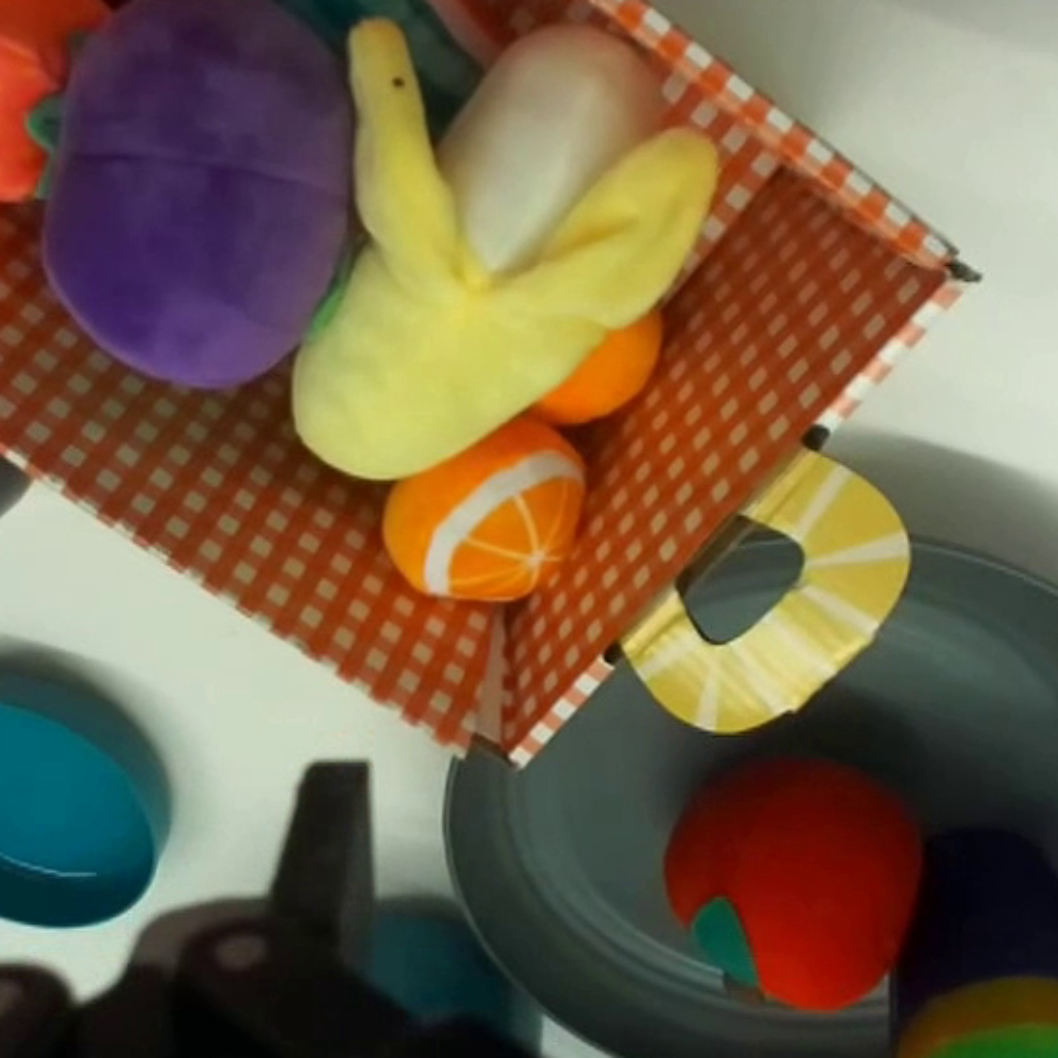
1. Scanning the image like a line of Arabic text, which would you come to first, the purple plush eggplant or the fruit at column 796, row 881? Return JSON.
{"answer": "the fruit"}
2. With depth measured from the camera, does `depth(the purple plush eggplant) < depth(the fruit at column 796, row 881)` hold? Return JSON.
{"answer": "yes"}
3. If the yellow half-peeled banana should be pushed toward the purple plush eggplant, do the fingers go on its right or left side in the camera image? Return JSON.
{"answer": "right"}
4. Is it true that the fruit at column 796, row 881 is closer to the camera than the purple plush eggplant? Return JSON.
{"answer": "no"}
5. In standard image pixel coordinates, would the check x(the fruit at column 796, row 881) < x(the yellow half-peeled banana) pass? Return JSON.
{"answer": "no"}
